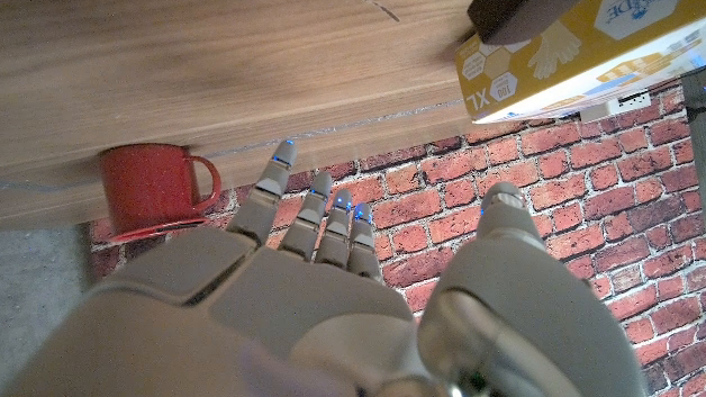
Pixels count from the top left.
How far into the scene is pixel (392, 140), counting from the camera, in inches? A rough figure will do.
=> About 20 in from the camera.
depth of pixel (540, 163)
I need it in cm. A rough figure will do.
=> That's 68 cm.
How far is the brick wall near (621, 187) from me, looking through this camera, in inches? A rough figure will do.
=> Depth: 28 in.
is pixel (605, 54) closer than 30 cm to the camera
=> yes
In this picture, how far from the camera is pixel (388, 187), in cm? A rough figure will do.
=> Maybe 62 cm.
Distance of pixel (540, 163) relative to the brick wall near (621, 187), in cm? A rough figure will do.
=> Looks like 26 cm.
